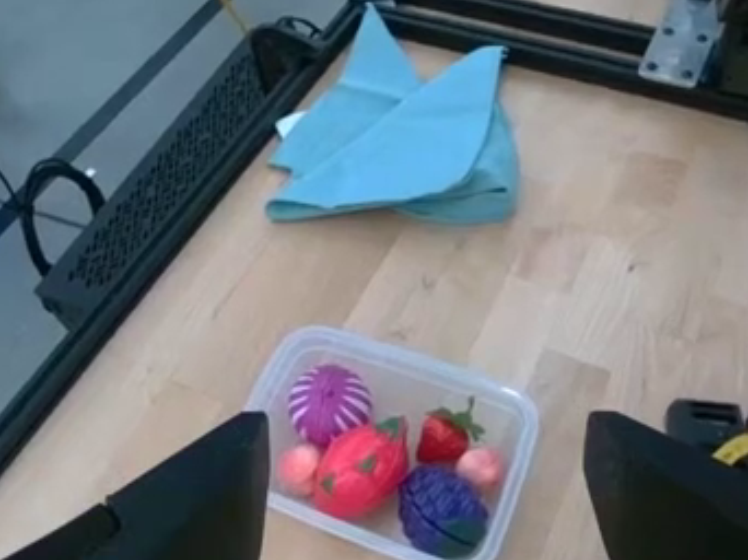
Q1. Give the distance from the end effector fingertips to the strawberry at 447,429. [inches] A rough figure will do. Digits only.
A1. 14

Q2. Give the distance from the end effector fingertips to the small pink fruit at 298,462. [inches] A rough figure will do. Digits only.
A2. 14

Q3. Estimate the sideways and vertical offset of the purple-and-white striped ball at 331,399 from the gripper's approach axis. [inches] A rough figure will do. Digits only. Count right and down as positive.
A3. (-1, 6)

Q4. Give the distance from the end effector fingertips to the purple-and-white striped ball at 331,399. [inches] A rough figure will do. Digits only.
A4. 14

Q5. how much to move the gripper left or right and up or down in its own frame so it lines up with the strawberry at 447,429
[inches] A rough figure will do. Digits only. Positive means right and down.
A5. (2, 6)

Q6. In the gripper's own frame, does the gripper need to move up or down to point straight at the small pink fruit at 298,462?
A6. down

